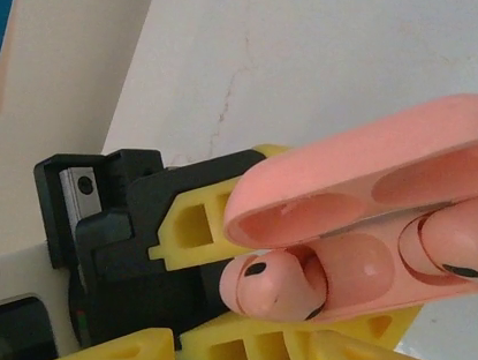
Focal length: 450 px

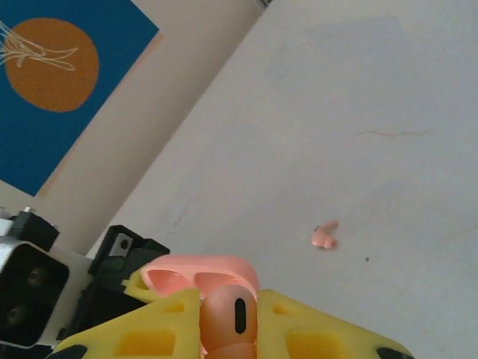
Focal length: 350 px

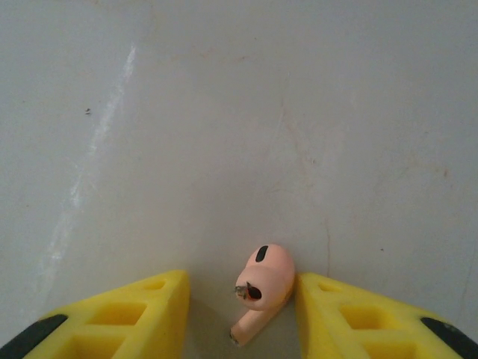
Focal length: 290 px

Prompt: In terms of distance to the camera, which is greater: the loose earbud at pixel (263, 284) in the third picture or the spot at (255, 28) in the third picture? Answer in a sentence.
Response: The spot at (255, 28) in the third picture, it's more distant.

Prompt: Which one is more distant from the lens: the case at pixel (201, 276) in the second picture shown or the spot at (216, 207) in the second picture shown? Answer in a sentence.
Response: The spot at (216, 207) in the second picture shown is farther.

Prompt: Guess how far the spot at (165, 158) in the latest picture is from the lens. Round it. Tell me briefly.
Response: About 10 cm.

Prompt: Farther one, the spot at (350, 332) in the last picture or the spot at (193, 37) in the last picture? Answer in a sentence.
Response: That would be the spot at (193, 37) in the last picture.

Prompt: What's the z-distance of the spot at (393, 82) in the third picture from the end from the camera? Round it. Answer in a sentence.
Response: The camera is 30 cm from the spot at (393, 82) in the third picture from the end.

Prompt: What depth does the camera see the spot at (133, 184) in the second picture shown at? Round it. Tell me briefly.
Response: That's 76 cm.

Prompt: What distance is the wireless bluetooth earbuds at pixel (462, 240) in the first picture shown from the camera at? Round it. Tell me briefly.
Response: 8 cm from the camera.

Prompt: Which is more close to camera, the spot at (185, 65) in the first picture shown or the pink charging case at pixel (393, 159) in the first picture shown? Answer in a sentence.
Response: The pink charging case at pixel (393, 159) in the first picture shown is closer.

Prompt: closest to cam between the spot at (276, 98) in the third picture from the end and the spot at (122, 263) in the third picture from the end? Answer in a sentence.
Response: I'd say the spot at (122, 263) in the third picture from the end.

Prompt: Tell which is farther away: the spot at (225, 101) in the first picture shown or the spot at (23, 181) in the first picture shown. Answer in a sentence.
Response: The spot at (23, 181) in the first picture shown lies farther out.

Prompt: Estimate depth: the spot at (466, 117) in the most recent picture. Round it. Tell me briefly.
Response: Maybe 10 cm.

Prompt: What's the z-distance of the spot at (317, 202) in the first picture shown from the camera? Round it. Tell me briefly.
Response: About 9 cm from the camera.

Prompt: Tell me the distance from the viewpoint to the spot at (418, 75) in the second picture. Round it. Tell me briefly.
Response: 39 cm or so.

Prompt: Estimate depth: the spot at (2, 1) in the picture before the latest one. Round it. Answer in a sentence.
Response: The camera is 56 cm from the spot at (2, 1) in the picture before the latest one.

